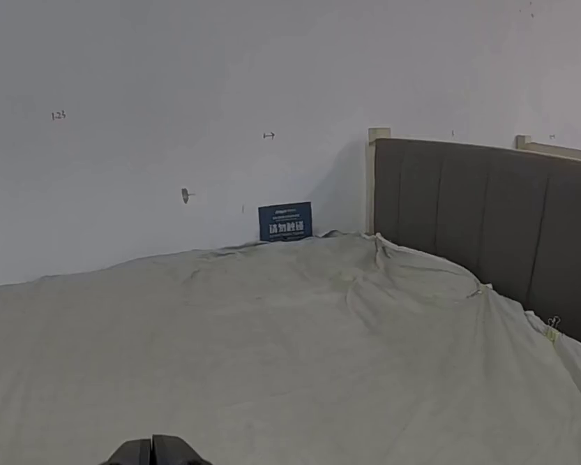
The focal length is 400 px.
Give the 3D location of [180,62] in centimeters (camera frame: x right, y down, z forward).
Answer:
(-28.7, -49.4, 104.9)

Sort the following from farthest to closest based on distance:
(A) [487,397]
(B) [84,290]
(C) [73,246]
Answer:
(C) [73,246] > (B) [84,290] > (A) [487,397]

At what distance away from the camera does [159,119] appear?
106.0 centimetres

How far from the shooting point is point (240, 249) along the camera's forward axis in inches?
44.76

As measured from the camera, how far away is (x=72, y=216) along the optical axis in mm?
1017

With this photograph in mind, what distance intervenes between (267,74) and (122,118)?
450 mm

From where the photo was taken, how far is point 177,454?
0.09m

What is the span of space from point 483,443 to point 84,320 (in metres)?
0.72

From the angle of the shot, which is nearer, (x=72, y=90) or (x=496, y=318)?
(x=496, y=318)

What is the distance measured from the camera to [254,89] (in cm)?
114.7

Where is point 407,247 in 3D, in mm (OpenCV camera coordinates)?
(319, 35, 1065)

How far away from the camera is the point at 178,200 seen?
1.13 metres

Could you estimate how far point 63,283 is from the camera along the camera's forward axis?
2.988ft

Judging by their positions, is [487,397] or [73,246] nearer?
[487,397]

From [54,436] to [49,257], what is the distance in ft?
2.54

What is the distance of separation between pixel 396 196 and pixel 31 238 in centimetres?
106.3

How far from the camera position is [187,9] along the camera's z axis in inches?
40.23

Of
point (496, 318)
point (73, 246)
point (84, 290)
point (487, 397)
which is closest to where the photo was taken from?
point (487, 397)

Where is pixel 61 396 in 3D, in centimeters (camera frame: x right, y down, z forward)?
(-31.7, 23.8, 46.4)

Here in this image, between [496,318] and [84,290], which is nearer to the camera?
[496,318]

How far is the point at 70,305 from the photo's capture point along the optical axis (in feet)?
2.55

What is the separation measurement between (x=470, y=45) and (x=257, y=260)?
1209mm

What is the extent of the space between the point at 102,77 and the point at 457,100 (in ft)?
4.08
